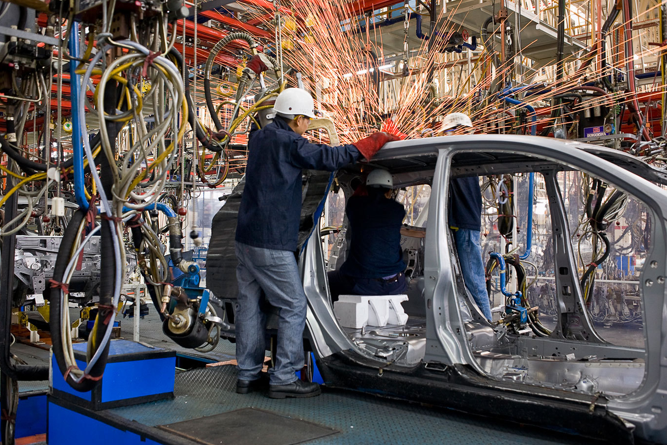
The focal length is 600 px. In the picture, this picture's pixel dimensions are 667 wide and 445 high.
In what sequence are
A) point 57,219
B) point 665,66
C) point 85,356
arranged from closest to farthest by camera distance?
point 85,356
point 665,66
point 57,219

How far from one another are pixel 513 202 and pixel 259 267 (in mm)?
4142

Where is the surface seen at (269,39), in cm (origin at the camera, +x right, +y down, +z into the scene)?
(-81, -234, 768)

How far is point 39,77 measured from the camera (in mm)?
3923

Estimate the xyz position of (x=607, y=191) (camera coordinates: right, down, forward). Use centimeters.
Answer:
(377, -42, 827)

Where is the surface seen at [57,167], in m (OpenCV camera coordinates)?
(-1.43, -0.28, 3.10)

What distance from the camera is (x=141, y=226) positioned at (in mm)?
3652

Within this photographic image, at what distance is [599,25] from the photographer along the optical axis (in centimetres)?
622

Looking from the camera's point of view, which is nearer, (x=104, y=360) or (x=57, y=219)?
(x=104, y=360)

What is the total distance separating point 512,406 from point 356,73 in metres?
4.70

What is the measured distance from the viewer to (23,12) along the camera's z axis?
365 centimetres

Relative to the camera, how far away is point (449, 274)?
320 centimetres

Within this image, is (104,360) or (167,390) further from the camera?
(167,390)

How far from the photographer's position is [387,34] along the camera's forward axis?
7.91 metres

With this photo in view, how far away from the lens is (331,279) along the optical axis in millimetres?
4526

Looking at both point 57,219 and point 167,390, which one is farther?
point 57,219

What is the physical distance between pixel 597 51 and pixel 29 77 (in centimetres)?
518

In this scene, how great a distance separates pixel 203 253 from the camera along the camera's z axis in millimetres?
15443

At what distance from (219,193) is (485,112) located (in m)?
11.9

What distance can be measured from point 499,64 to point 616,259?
424 cm

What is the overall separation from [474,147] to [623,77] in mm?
3865

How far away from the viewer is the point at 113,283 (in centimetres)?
290

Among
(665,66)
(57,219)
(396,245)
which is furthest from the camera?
(57,219)
